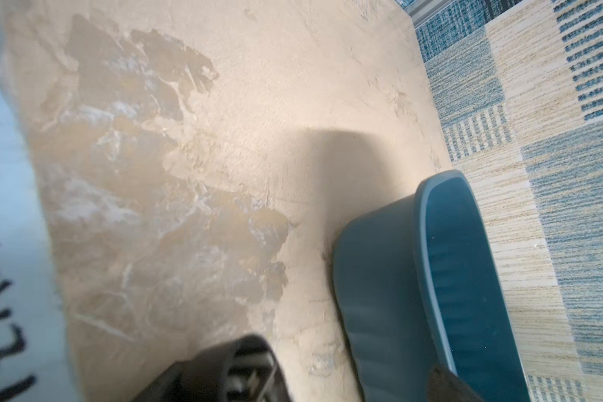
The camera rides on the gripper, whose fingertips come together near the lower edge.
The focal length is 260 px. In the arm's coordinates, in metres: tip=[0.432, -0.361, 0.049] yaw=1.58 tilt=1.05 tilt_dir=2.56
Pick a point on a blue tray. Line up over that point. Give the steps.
Blue tray: at (386, 310)
Where the gripper would land: (247, 369)
Error right in the picture ≈ 0.055 m
Error up in the picture ≈ 0.024 m
Picture right, in the arm's axes = (cos(yaw), sin(yaw)) = (cos(1.58), sin(1.58)) = (-0.009, 1.000)
Picture up, in the arm's axes = (-sin(yaw), cos(yaw)) = (-1.000, -0.009)
Move = error right · picture right + error up · picture up = 0.055 · (-0.009, 1.000) + 0.024 · (-1.000, -0.009) = (-0.024, 0.055) m
Target = tip + move = (0.432, -0.361) + (-0.024, 0.055) = (0.408, -0.306) m
Length of the move = √((-0.024)² + 0.055²) = 0.060 m
Already lined up (within 0.02 m)? 0.060 ≥ 0.02, so no
